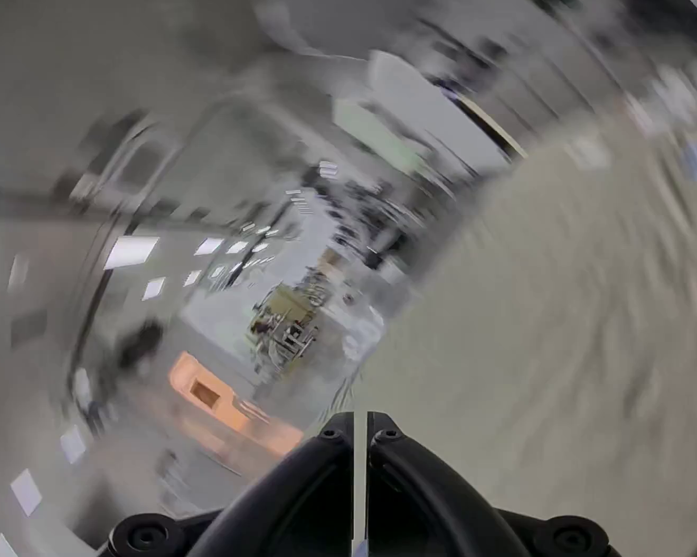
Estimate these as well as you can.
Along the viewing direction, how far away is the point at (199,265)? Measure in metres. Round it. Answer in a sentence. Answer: The estimated depth of the point at (199,265) from the camera is 7.4 m.
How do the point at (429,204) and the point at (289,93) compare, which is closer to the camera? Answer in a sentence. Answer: Of the point at (429,204) and the point at (289,93), the shallower in depth is the point at (429,204).
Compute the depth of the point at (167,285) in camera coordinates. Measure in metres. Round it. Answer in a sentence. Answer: In this image, the depth of the point at (167,285) is roughly 7.2 m.
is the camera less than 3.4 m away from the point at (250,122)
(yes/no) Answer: no
